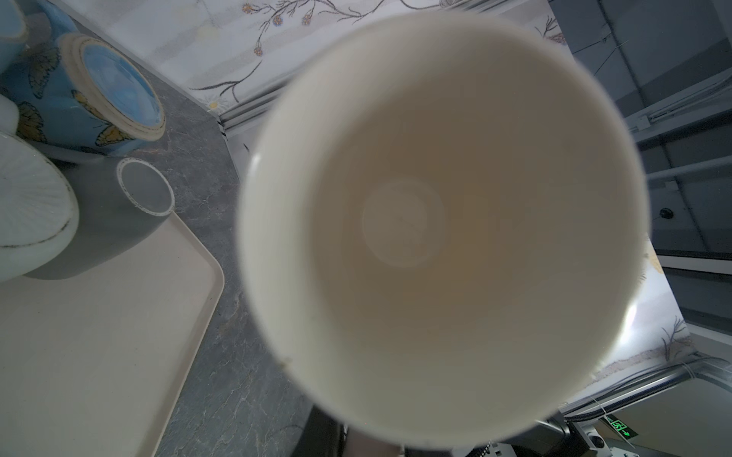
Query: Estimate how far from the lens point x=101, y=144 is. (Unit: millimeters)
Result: 215
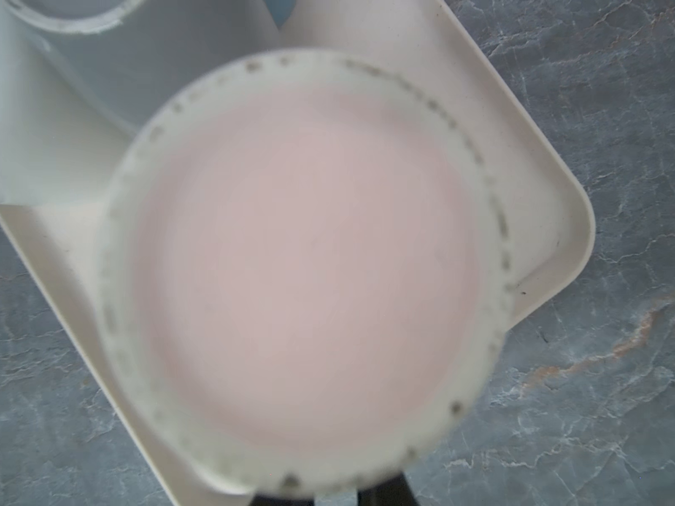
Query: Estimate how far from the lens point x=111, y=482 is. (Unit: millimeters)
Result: 169
